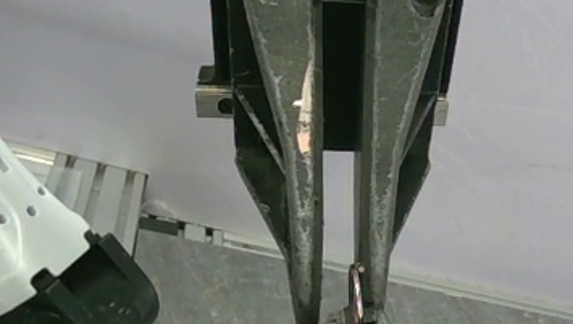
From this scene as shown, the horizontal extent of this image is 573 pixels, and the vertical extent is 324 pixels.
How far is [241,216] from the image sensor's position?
2.509 ft

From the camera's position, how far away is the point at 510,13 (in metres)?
0.675

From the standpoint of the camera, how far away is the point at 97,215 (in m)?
0.683

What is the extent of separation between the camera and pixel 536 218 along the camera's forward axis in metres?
0.815

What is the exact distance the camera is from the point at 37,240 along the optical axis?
0.408 meters

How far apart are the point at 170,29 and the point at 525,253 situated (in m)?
0.498

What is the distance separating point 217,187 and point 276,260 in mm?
106

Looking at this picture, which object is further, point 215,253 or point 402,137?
point 215,253

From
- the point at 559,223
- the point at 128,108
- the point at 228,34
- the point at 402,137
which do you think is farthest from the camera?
the point at 559,223

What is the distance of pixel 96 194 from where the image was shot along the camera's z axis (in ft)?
2.316

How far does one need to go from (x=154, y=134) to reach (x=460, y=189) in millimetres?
342

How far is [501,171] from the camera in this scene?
777 mm

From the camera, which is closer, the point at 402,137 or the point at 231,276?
the point at 402,137

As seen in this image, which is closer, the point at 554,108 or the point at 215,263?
the point at 215,263

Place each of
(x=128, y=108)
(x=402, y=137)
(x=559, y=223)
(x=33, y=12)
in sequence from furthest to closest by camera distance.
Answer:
(x=559, y=223) > (x=128, y=108) > (x=33, y=12) > (x=402, y=137)

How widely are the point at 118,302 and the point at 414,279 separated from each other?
443 millimetres

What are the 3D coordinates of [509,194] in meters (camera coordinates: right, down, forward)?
(0.261, 0.037, 0.795)

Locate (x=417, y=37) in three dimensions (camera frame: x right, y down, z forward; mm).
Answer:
(31, -29, 166)

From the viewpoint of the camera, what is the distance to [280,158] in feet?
0.634

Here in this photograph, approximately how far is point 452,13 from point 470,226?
65.7cm

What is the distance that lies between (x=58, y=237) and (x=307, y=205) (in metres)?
0.291

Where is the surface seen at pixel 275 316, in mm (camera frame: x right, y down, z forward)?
(-10, 146, 650)

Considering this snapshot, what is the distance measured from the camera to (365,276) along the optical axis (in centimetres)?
15.8
